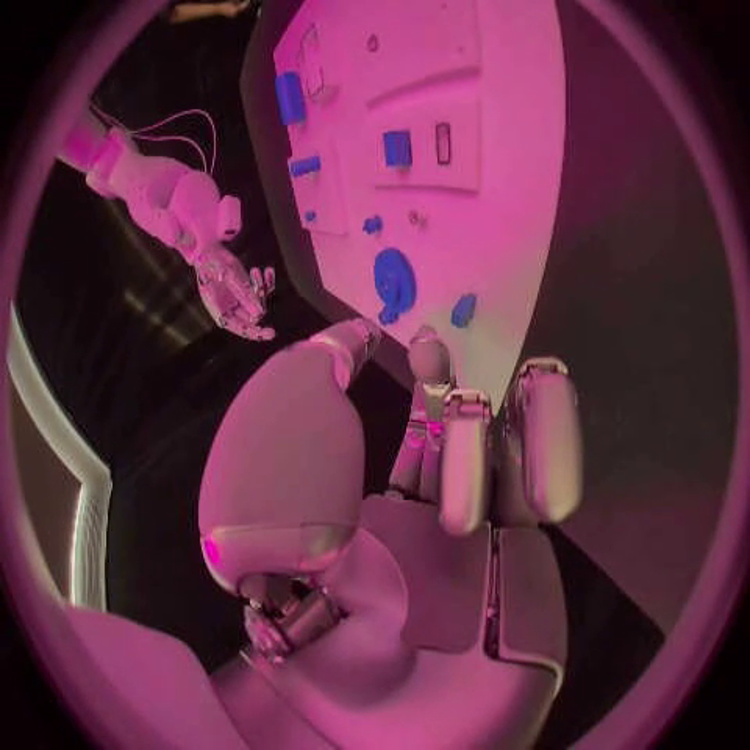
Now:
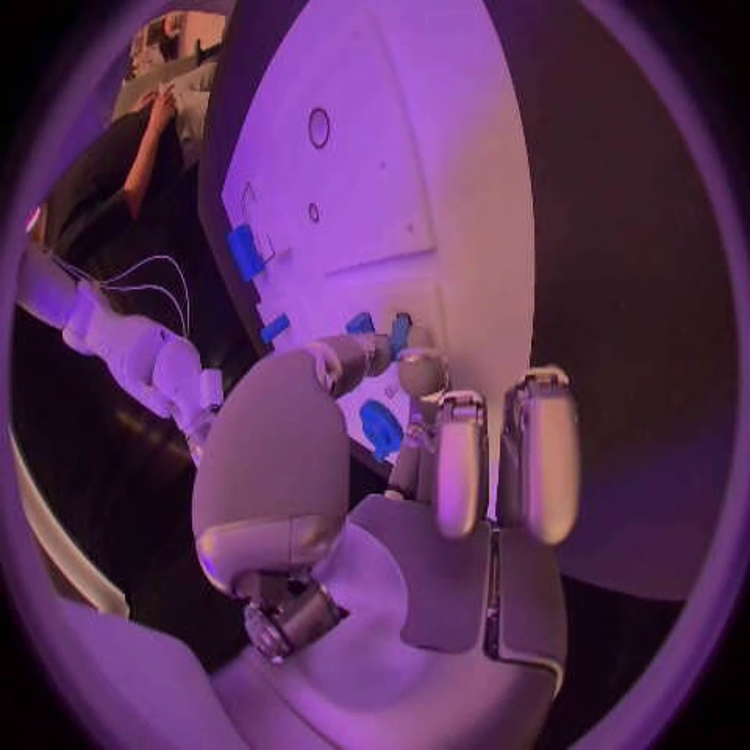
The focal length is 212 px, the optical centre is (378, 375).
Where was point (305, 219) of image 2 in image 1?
[362, 50]
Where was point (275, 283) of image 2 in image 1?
[313, 128]
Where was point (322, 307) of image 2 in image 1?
[359, 140]
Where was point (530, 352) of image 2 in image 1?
[560, 176]
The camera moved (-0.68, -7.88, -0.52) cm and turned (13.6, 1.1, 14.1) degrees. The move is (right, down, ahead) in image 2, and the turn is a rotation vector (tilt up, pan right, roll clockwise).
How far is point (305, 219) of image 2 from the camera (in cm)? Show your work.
Match in image 1: (362, 50)
Lens distortion: too large to triangulate
Depth ≈ 14.9 cm
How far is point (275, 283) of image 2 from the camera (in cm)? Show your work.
Match in image 1: (313, 128)
Lens distortion: too large to triangulate
Depth ≈ 25.1 cm
